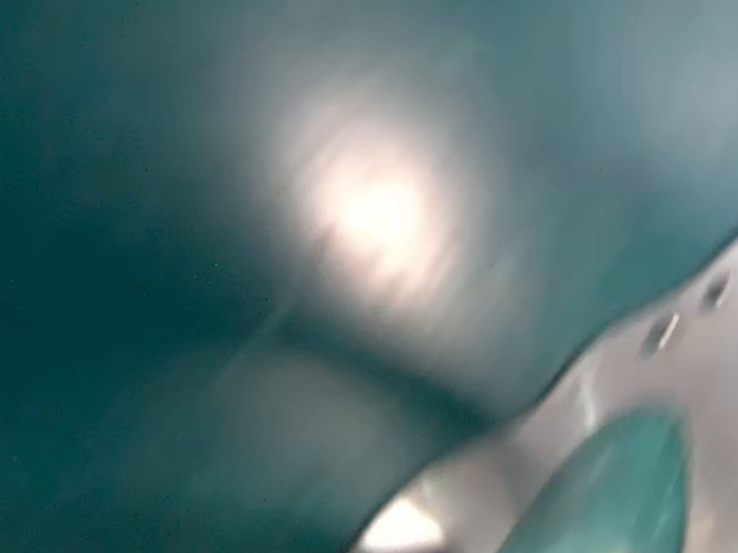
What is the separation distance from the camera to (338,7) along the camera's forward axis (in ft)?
0.185

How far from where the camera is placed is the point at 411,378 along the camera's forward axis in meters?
0.077

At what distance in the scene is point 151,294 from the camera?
0.206ft

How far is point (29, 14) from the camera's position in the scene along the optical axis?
0.051 m

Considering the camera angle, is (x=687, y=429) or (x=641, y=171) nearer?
(x=641, y=171)

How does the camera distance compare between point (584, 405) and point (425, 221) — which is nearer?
point (425, 221)

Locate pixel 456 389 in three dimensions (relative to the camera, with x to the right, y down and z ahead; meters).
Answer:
(0.010, 0.011, 0.080)

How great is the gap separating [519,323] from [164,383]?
3.4cm

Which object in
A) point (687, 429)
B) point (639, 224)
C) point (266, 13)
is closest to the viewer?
point (266, 13)

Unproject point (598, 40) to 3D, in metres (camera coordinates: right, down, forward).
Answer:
(0.021, -0.020, 0.065)

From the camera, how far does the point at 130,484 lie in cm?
7.1

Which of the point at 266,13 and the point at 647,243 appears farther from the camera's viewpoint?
the point at 647,243

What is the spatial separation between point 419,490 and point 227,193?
0.040 metres

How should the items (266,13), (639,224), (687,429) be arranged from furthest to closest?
1. (687,429)
2. (639,224)
3. (266,13)

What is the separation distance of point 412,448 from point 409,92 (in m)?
0.037

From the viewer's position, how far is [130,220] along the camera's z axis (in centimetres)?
6.0

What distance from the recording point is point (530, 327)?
0.080 m

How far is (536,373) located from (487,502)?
0.056ft

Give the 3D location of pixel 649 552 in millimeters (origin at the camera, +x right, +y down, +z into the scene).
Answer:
(44, 41, 112)

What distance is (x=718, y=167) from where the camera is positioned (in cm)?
7.9

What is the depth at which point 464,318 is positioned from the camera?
0.248 ft
